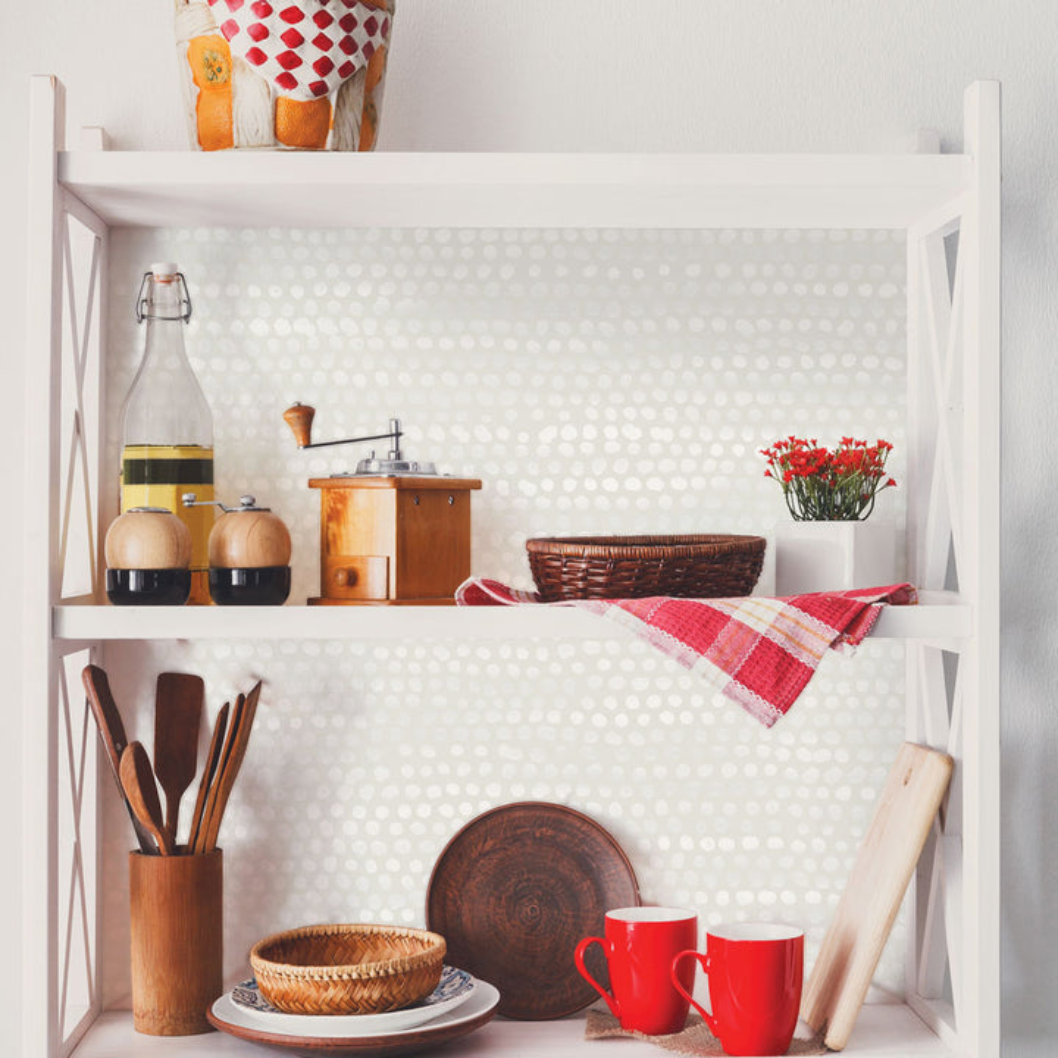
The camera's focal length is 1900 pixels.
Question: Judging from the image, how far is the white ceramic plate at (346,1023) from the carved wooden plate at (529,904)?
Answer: Roughly 0.25 m

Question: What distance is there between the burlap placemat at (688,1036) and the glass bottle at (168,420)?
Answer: Roughly 0.71 m

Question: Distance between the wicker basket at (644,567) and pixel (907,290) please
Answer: Roughly 0.43 m

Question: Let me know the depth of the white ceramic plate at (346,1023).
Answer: Roughly 1.57 m

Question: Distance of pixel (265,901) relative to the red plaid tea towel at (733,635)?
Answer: Roughly 0.55 m

